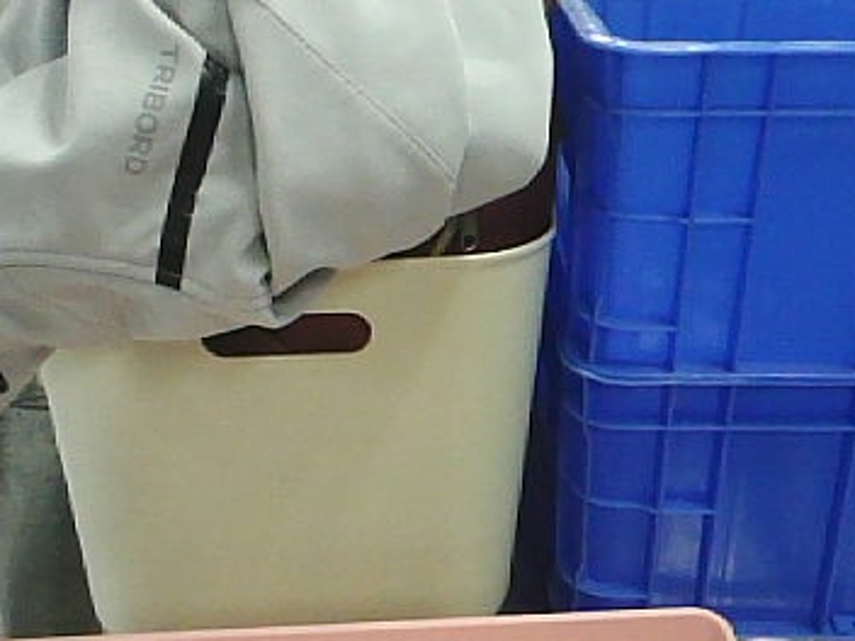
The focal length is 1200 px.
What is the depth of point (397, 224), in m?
0.459
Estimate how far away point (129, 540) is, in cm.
59.4
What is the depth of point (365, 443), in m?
0.577
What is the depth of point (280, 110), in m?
0.414
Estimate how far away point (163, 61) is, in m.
0.416
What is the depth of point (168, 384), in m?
0.551
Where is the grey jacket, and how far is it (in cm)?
(261, 47), 41.1 cm
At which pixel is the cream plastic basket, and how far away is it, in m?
(392, 477), 0.586 m
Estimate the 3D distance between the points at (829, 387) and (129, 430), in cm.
33.7
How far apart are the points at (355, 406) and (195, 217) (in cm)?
16.6
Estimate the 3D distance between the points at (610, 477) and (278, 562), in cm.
17.5
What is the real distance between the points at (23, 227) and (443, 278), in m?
0.188
